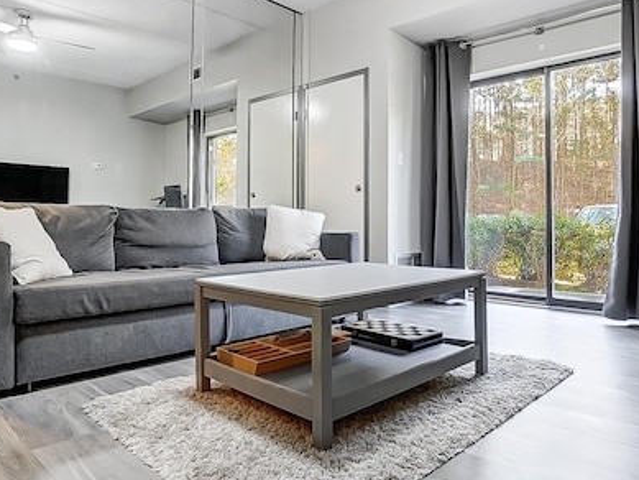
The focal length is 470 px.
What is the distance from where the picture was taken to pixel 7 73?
351 centimetres

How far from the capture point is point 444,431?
61.5 inches

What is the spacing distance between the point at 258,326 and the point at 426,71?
3037 millimetres

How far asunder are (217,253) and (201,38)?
2166 mm

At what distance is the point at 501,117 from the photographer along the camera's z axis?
4.27 metres

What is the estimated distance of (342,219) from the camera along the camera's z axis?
15.0 ft

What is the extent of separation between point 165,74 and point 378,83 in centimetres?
196

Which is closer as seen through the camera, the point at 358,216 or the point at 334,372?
the point at 334,372

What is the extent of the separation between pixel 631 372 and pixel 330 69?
12.0 feet

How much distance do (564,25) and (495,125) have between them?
3.27 feet

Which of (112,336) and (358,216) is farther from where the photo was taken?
(358,216)

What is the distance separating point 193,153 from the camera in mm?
4441

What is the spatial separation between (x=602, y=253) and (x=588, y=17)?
190 centimetres

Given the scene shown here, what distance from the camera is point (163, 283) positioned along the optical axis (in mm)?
2496

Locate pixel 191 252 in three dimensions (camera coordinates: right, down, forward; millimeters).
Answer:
(-871, 80, 3344)

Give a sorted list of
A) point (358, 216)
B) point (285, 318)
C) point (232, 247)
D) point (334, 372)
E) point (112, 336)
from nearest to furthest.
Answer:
1. point (334, 372)
2. point (112, 336)
3. point (285, 318)
4. point (232, 247)
5. point (358, 216)

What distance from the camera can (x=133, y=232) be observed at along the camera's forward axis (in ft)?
10.3

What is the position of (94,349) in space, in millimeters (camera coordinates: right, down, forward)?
(-1021, 497, 2274)

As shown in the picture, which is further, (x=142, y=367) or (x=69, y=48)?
(x=69, y=48)

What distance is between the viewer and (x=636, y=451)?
55.6 inches

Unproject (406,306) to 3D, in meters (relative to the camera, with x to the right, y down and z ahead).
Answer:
(0.79, 0.59, 4.20)

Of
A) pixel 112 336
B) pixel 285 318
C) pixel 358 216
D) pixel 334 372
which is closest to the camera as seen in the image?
pixel 334 372

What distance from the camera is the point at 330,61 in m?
4.65
